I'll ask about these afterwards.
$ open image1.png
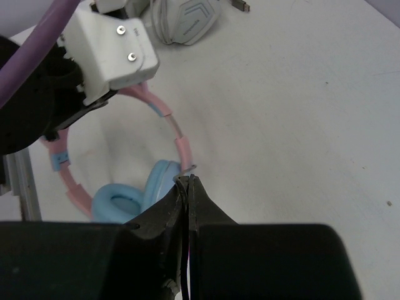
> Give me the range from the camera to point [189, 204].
3.8 inches
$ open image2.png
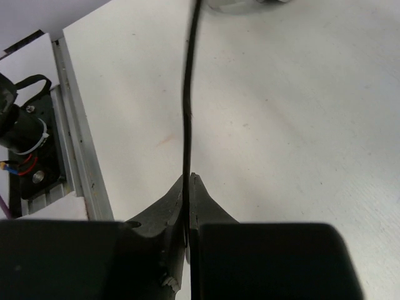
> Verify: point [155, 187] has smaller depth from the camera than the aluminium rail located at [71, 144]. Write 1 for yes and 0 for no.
1
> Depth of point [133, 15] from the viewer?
19.3 inches
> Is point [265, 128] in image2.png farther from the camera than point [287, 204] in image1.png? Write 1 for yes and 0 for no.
0
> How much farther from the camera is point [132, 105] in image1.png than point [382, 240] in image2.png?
9.3 inches
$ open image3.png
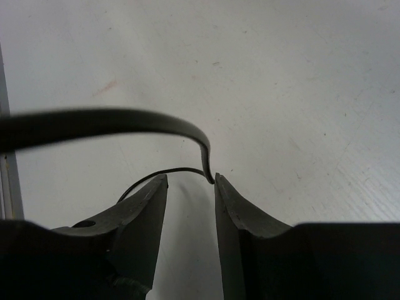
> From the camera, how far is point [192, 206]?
6.8 inches
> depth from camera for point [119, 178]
7.6 inches
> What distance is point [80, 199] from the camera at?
7.6 inches
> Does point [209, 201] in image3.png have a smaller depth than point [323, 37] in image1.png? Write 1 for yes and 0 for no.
1
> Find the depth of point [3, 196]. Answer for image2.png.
14.9 inches
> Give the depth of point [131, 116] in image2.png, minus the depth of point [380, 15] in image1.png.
-2.6 inches
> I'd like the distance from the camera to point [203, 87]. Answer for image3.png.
8.4 inches
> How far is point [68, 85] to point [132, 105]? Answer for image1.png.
10.9 inches
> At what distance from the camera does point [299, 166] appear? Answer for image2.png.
10.7 inches
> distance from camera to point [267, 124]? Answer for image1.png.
15.8 inches
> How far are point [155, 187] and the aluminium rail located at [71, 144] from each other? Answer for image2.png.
7.3 inches
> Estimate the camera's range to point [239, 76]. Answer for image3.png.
8.3 inches
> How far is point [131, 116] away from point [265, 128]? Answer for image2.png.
7.9 inches
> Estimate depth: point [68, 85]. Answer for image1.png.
7.3 inches
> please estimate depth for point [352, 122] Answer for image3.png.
6.8 inches
